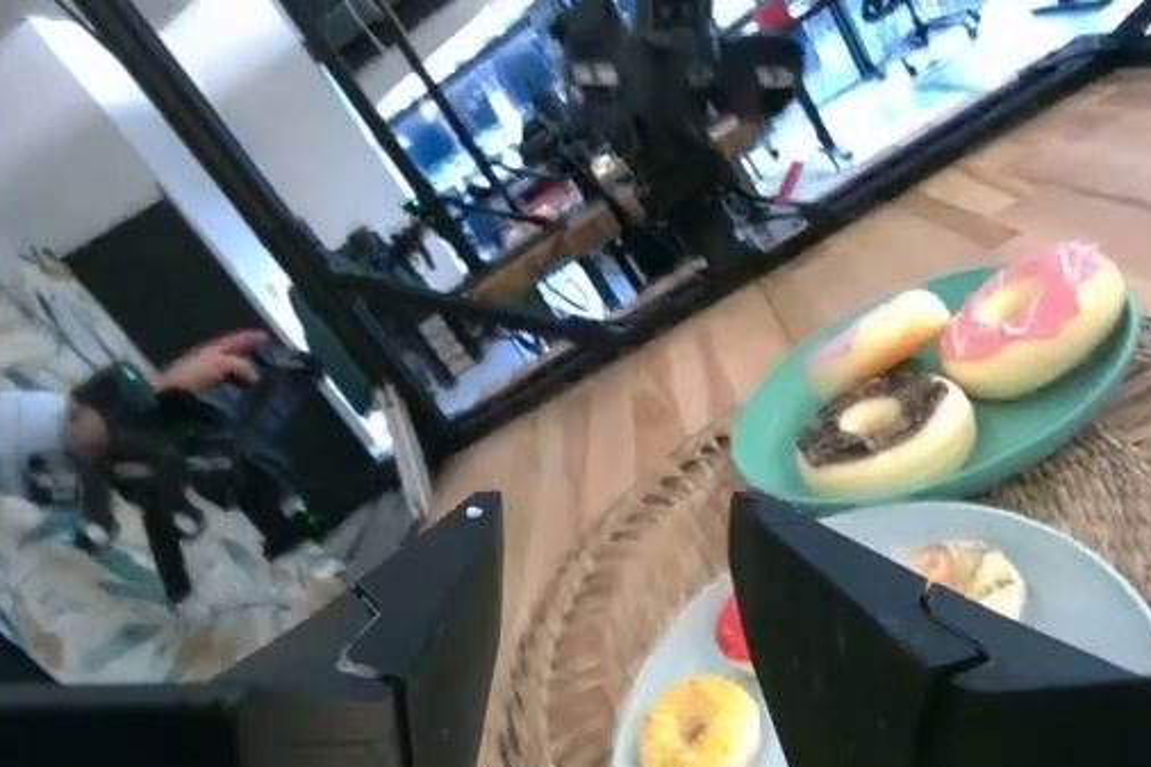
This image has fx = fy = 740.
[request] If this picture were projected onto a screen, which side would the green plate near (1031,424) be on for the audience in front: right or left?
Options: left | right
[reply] right
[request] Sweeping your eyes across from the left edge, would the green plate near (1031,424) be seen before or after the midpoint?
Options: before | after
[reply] after
